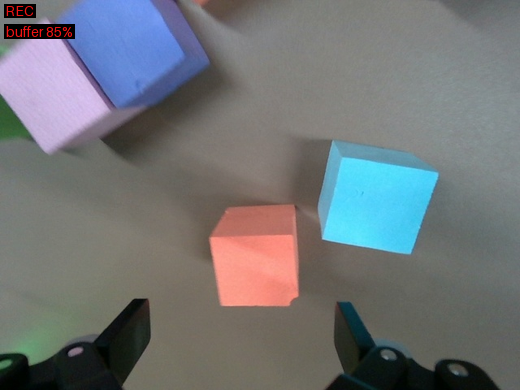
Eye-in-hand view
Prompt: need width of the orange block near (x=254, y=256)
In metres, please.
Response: Something like 0.061m.

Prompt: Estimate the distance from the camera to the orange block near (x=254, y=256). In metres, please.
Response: Its depth is about 0.223m.

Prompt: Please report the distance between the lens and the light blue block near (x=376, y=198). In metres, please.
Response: The depth is 0.201m.

